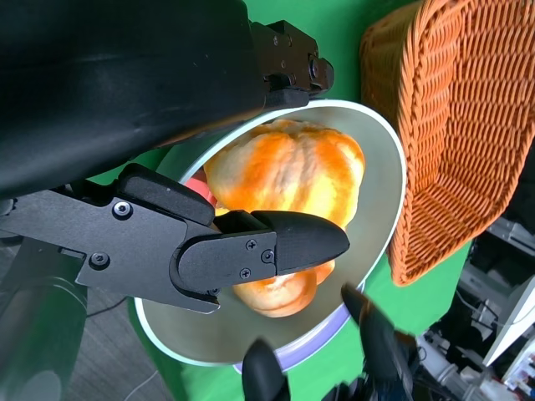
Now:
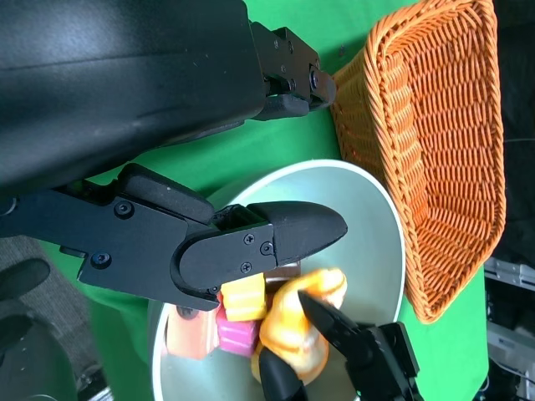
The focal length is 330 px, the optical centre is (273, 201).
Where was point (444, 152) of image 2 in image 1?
[472, 123]
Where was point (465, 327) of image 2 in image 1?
[439, 276]
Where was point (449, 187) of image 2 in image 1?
[465, 159]
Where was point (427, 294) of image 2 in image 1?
[408, 260]
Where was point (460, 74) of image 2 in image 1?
[519, 42]
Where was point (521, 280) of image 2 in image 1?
[510, 236]
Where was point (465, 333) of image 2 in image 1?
[438, 280]
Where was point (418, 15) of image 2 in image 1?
out of view
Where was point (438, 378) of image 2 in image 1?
[402, 312]
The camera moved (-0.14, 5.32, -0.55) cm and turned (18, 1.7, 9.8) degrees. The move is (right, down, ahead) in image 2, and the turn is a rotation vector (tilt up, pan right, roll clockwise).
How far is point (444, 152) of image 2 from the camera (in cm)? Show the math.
Match in image 1: (472, 123)
Lens distortion: small
Without the rotation = (472, 123) rotated by (-18, -1.7, -9.8) degrees = (445, 198)
Parallax in y = 198 - 152 = 46 px
Pixels from centre = 198 - 201 = -3 px
Depth = (focal length * move down - pixels from centre * move ahead) / parallax = (330 * 5.32 - (-3) * (-0.55)) / 46 = (1755.6 - 1.65) / 46 = 1753.95 / 46 = 38.1 cm
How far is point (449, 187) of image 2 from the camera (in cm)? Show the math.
Match in image 1: (465, 159)
Lens distortion: small
Without the rotation = (465, 159) rotated by (-18, -1.7, -9.8) degrees = (450, 232)
Parallax in y = 232 - 187 = 45 px
Pixels from centre = 232 - 201 = 31 px
Depth = (focal length * move down - pixels from centre * move ahead) / parallax = (330 * 5.32 - 31 * (-0.55)) / 45 = (1755.6 - (-17.05)) / 45 = 1772.65 / 45 = 39.4 cm
